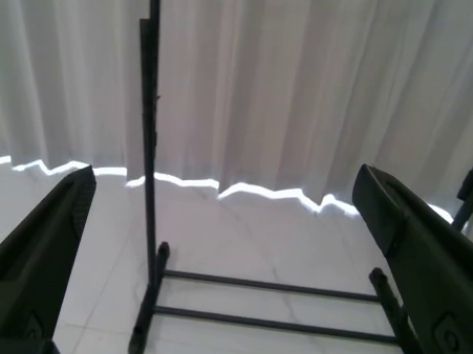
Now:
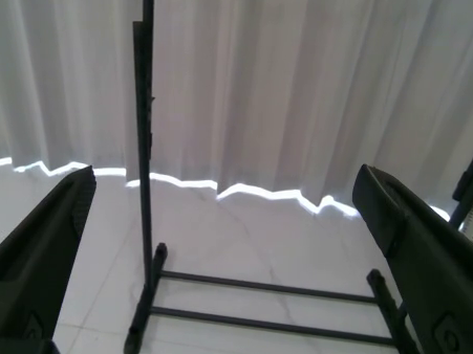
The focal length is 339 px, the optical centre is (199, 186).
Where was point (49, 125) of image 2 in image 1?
[50, 123]
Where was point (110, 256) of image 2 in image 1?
[112, 255]
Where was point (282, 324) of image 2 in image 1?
[286, 323]
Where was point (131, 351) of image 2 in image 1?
[136, 351]
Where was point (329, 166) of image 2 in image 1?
[331, 165]
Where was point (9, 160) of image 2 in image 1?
[8, 159]
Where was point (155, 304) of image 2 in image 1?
[159, 303]
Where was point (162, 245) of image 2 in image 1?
[164, 244]
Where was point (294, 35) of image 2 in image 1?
[296, 34]
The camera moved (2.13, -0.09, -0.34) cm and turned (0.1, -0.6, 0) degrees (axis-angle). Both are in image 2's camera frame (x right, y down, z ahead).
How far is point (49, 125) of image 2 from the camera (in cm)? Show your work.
In image 1: (50, 123)
Lens distortion: small
Corrected for the turn = (50, 123) rotated by (-0.1, 0.6, 0) degrees = (54, 124)
Disparity in x = 54 - 49 = 5 px, too small to triangulate
Depth by eye ≈ 148.1 cm
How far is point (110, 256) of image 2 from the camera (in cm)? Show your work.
In image 1: (112, 255)
Lens distortion: small
Corrected for the turn = (112, 255) rotated by (-0.1, 0.6, 0) degrees = (116, 255)
Disparity in x = 116 - 110 = 6 px, too small to triangulate
Depth by eye ≈ 113.0 cm
